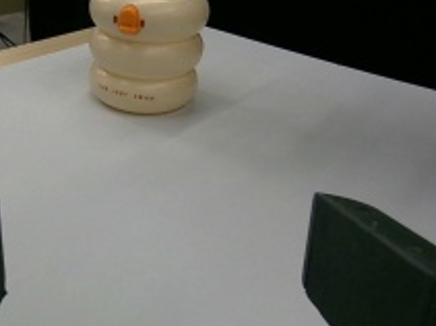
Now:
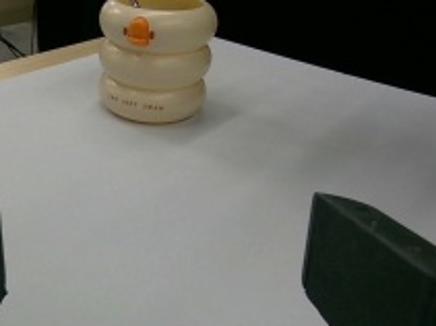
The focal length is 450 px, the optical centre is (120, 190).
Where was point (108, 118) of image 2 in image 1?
[99, 108]
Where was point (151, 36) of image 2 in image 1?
[142, 24]
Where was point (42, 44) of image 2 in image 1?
[34, 34]
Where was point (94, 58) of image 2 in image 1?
[84, 48]
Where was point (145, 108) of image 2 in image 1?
[136, 98]
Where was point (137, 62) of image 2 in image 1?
[127, 52]
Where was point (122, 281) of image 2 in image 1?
[111, 274]
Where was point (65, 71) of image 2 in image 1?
[55, 60]
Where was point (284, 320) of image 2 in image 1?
[274, 313]
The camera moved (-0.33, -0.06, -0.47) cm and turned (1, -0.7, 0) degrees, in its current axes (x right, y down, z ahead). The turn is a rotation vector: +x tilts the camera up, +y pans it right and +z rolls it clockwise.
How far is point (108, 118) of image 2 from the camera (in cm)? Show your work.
In image 1: (99, 108)
Lens distortion: small
With the camera's turn undone = (99, 108) rotated by (-1, 0.7, 0) degrees = (105, 116)
Shift in x = 105 - 108 = -3 px, too small to triangulate
Estimated depth ~ 42.0 cm
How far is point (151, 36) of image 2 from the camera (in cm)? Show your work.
In image 1: (142, 24)
Lens distortion: small
With the camera's turn undone = (142, 24) rotated by (-1, 0.7, 0) degrees = (147, 33)
Shift in x = 147 - 151 = -4 px, too small to triangulate
Estimated depth ~ 35.8 cm
